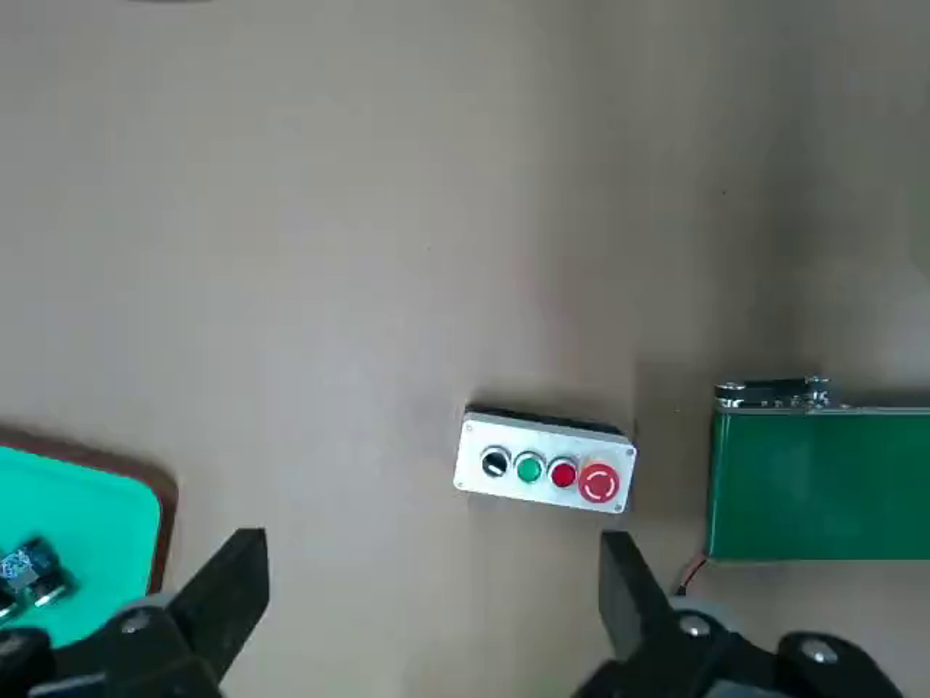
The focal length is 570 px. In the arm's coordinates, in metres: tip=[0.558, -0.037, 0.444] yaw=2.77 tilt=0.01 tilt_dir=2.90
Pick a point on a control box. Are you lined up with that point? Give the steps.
Control box: at (573, 464)
Spot straight below the gripper: (462, 352)
Offset right in the image ≈ 0.107 m
Offset up in the image ≈ -0.100 m
Image right, in the arm's axes = (cos(yaw), sin(yaw)) = (cos(2.77), sin(2.77)) = (-0.932, 0.363)
Image up, in the arm's axes = (-sin(yaw), cos(yaw)) = (-0.363, -0.932)
Move = offset right × image right + offset up × image up = 0.107 × (-0.932, 0.363) + (-0.100) × (-0.363, -0.932) = (-0.063, 0.132) m
Goal = tip + move = (0.558, -0.037) + (-0.063, 0.132) = (0.495, 0.095) m
Length of the move = √((-0.063)² + 0.132²) = 0.146 m
Lined up (within 0.02 m)? 0.146 ≥ 0.02, so no
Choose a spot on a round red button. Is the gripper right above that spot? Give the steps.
Round red button: at (599, 483)
Spot straight below the gripper: (462, 352)
Offset right in the image ≈ 0.129 m
Offset up in the image ≈ -0.114 m
Image right, in the arm's axes = (cos(yaw), sin(yaw)) = (cos(2.77), sin(2.77)) = (-0.932, 0.363)
Image up, in the arm's axes = (-sin(yaw), cos(yaw)) = (-0.363, -0.932)
Move = offset right × image right + offset up × image up = 0.129 × (-0.932, 0.363) + (-0.114) × (-0.363, -0.932) = (-0.079, 0.153) m
Goal = tip + move = (0.558, -0.037) + (-0.079, 0.153) = (0.479, 0.116) m
Length of the move = √((-0.079)² + 0.153²) = 0.172 m
Lined up (within 0.02 m)? 0.172 ≥ 0.02, so no
